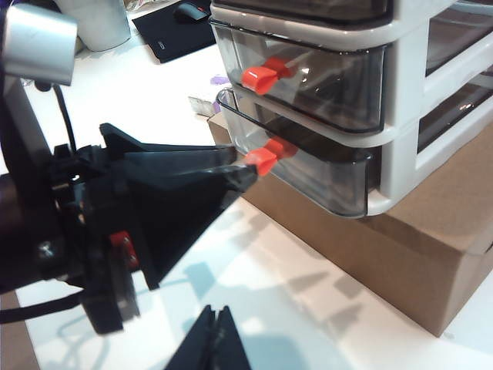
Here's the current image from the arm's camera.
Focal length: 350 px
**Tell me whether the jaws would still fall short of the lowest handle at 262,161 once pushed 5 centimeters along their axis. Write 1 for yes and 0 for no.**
1

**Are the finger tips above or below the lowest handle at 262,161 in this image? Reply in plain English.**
In the image, the finger tips are below the lowest handle at 262,161.

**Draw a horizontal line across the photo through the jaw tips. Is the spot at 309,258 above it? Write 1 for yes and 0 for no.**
1.

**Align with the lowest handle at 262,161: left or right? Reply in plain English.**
Compared with the jaws, the lowest handle at 262,161 is off to the right.

